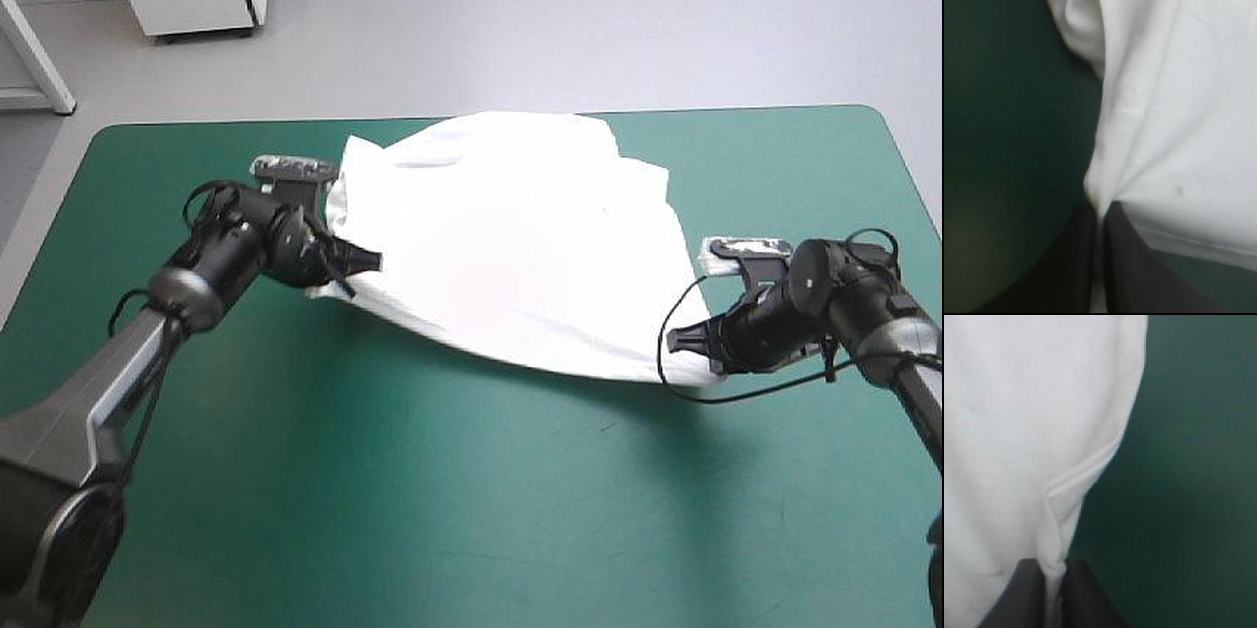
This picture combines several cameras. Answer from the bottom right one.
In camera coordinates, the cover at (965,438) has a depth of 0.163m.
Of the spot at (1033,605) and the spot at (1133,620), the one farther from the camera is the spot at (1133,620).
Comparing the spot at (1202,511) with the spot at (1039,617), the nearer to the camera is the spot at (1039,617).
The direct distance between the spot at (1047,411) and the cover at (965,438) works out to 0.031m.
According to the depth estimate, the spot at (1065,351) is 0.164m from the camera.
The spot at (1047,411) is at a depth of 0.163m.
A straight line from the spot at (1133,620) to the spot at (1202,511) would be 0.051m long.
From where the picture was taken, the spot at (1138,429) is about 0.174m away.
